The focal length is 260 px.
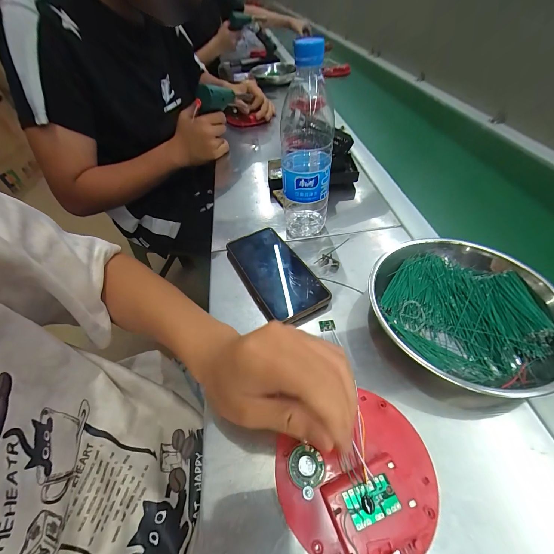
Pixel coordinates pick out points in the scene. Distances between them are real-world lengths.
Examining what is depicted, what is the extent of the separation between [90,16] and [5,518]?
805 millimetres

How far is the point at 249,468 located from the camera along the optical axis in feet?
1.488

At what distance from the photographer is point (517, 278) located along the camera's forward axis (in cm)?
30.3

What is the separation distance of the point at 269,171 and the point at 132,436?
0.488m

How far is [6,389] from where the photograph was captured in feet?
0.691

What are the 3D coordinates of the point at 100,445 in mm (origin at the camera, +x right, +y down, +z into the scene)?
(-190, 180, 282)

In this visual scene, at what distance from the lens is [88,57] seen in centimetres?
51.0

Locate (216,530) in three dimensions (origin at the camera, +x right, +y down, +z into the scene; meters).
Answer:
(-0.095, 0.396, 0.410)

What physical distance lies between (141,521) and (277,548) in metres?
0.254

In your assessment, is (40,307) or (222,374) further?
(40,307)

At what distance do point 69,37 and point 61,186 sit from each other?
295 millimetres

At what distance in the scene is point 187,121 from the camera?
587 millimetres

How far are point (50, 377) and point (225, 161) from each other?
1.759ft

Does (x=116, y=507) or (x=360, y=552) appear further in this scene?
(x=116, y=507)

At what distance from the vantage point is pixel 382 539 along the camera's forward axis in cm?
17.4

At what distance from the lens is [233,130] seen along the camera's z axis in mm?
744

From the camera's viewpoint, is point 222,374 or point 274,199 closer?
point 222,374

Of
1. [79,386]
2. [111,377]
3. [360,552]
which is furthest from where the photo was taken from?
[111,377]

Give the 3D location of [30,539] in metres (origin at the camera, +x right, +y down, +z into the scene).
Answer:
(-0.180, 0.192, 0.191)

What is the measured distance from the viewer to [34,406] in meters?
0.234

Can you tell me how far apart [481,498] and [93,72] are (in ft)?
2.772

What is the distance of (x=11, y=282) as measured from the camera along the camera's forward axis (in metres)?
0.203

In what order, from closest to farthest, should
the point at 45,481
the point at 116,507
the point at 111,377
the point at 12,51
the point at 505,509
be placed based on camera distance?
the point at 505,509
the point at 45,481
the point at 116,507
the point at 111,377
the point at 12,51
